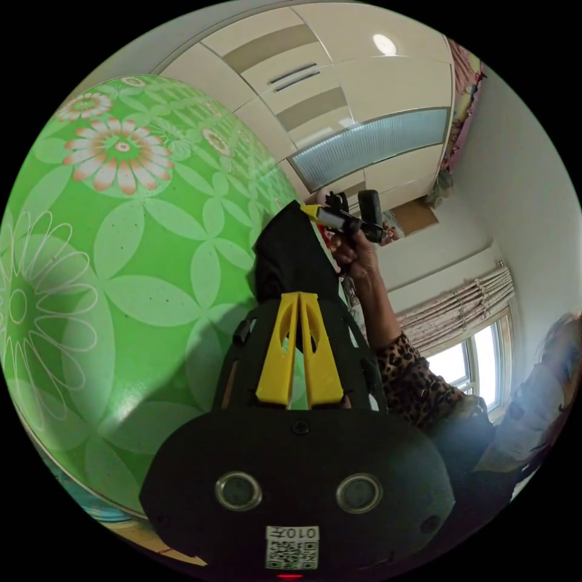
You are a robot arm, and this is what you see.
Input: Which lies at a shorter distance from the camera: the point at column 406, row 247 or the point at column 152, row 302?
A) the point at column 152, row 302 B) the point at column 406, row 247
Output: A)
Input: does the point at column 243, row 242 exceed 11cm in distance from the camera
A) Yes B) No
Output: A)
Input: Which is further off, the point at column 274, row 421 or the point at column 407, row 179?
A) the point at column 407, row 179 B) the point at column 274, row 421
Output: A)
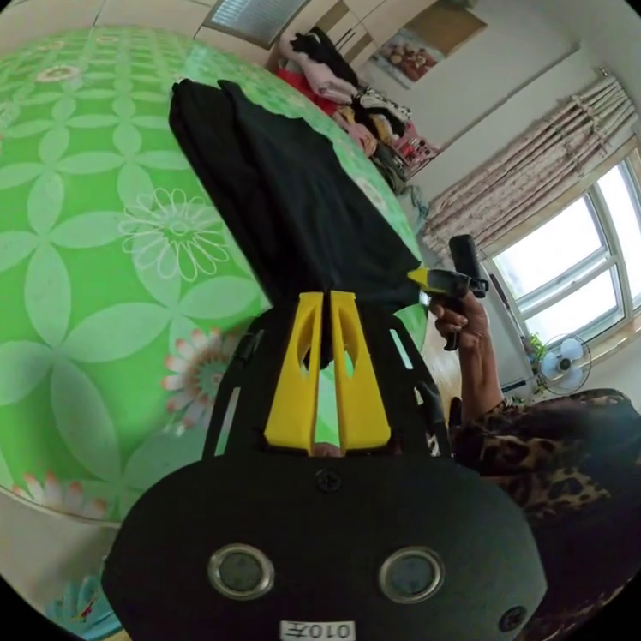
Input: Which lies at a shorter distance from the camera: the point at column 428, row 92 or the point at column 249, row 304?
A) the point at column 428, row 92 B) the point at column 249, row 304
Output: B)
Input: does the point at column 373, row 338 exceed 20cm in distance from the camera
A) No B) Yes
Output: A)
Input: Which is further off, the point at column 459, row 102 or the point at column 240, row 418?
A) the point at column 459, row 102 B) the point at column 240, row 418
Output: A)
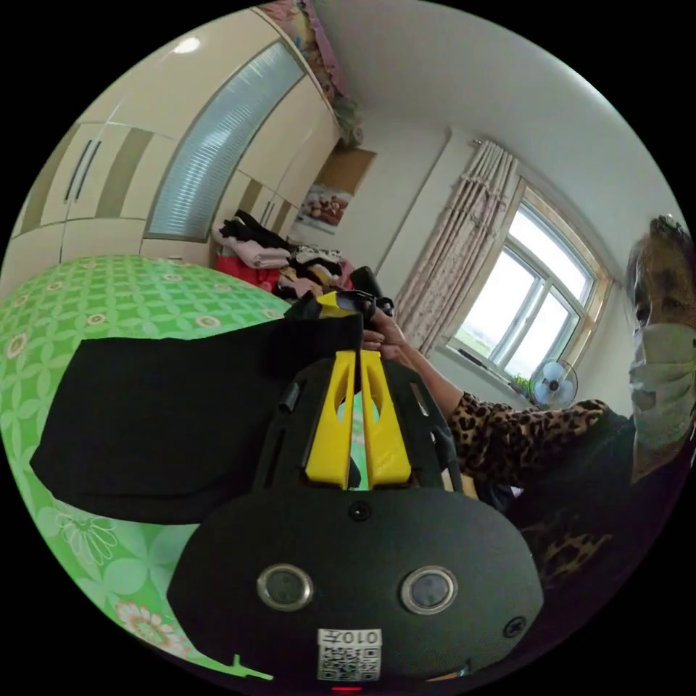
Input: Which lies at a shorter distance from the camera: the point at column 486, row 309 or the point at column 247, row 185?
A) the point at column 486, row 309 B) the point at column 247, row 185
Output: B)
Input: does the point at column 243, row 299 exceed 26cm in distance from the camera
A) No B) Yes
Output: B)
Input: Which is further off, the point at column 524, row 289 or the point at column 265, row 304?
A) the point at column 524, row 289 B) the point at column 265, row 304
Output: A)
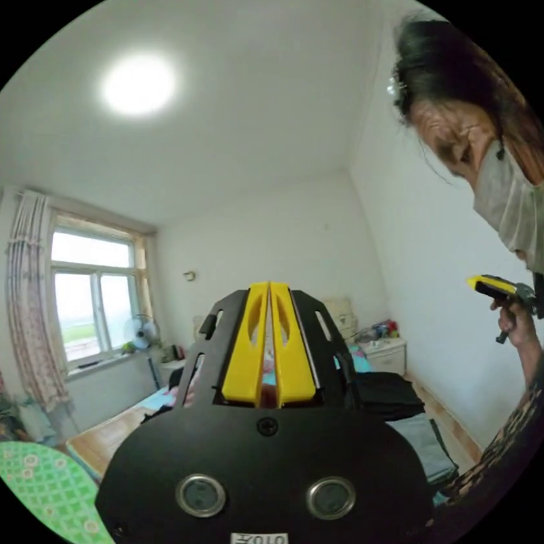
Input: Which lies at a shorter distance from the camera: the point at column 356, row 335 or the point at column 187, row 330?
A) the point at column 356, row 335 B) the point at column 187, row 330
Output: A)
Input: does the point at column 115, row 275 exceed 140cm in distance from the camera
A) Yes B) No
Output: A)
